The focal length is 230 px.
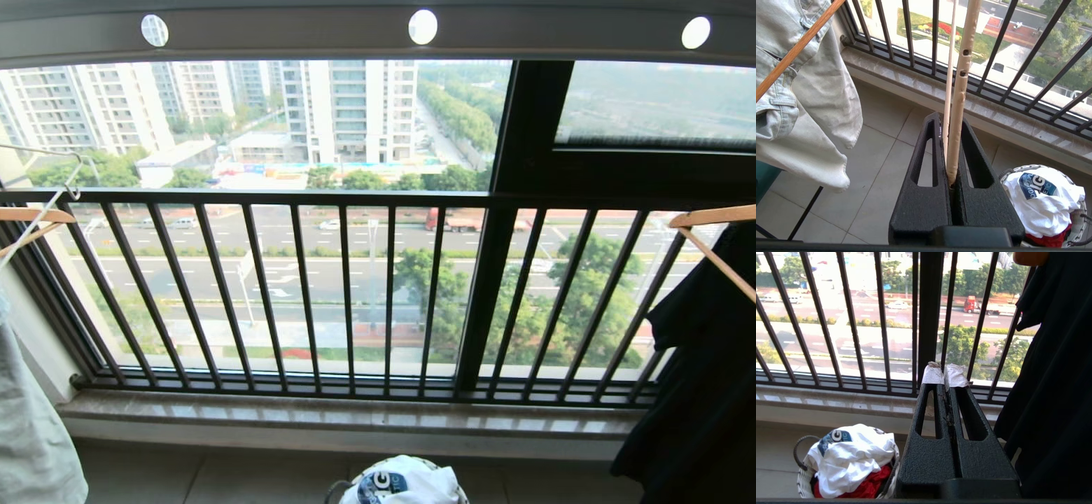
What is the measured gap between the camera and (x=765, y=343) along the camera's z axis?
110.8 cm

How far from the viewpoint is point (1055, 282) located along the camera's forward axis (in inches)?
17.63

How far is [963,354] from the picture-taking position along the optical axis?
105.7 centimetres

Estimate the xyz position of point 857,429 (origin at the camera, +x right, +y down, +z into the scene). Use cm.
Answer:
(-26.7, 20.5, 91.9)

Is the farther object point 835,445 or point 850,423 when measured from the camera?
point 850,423

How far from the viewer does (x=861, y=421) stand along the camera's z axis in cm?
127.8

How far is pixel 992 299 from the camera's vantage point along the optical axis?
0.853m

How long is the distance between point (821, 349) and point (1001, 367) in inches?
33.52

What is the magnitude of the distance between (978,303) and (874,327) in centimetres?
44.3

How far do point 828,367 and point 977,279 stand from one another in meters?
0.836

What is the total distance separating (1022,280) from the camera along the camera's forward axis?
0.799 m

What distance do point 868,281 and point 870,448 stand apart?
62.8 centimetres

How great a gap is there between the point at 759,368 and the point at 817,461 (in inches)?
27.74

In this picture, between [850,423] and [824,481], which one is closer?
[824,481]

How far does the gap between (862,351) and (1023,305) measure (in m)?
0.772

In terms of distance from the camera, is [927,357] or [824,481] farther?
[927,357]

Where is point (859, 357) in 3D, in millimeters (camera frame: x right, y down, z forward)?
(-302, -94, 1071)

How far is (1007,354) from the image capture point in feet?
3.333

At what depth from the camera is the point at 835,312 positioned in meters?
0.951

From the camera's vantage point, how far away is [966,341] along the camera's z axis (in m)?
1.002

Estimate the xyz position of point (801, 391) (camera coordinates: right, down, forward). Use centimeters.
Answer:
(-67.7, 7.5, 126.0)
